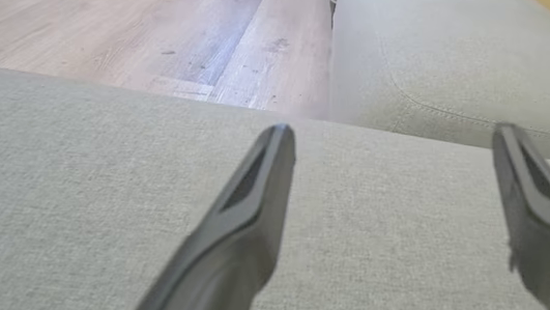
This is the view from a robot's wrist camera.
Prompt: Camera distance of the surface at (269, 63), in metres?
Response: The estimated depth of the surface at (269, 63) from the camera is 1.432 m.

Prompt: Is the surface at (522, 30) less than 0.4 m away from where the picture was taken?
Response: no

